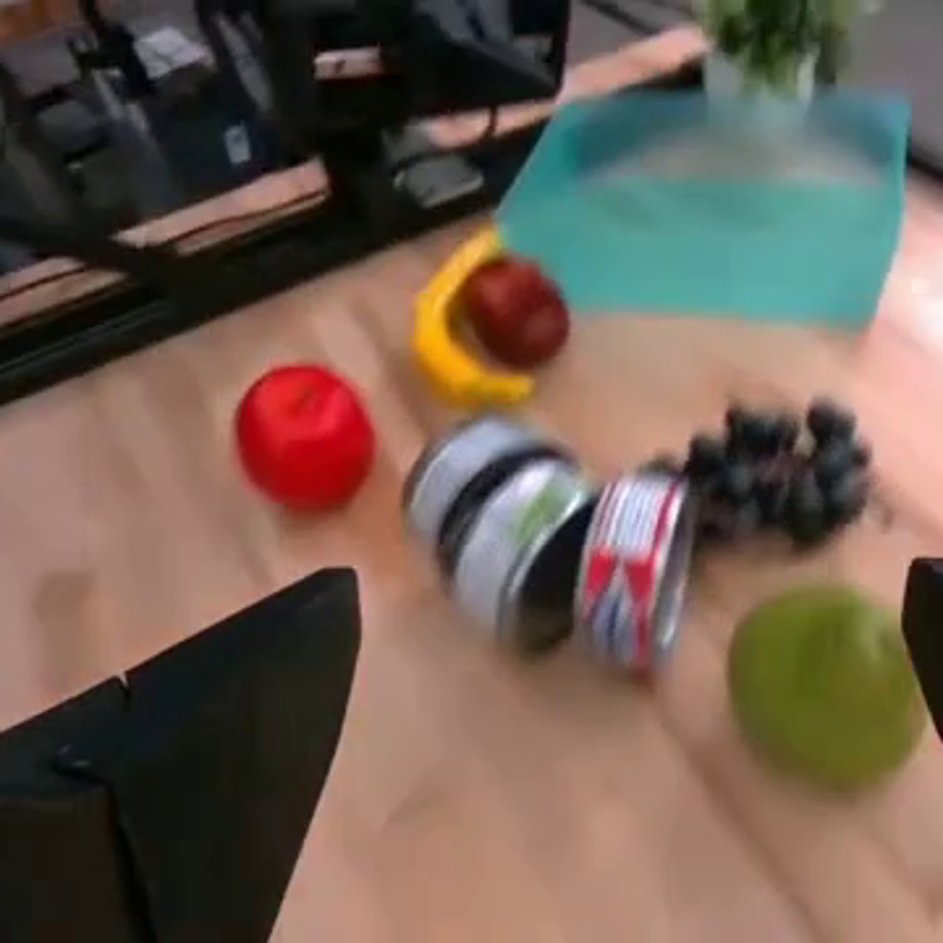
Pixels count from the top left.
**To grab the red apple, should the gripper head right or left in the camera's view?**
left

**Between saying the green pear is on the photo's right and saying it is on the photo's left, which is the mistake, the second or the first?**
the second

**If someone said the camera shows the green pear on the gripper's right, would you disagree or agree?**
agree

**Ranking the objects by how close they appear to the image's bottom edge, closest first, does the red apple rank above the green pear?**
no

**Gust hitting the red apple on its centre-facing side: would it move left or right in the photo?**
left

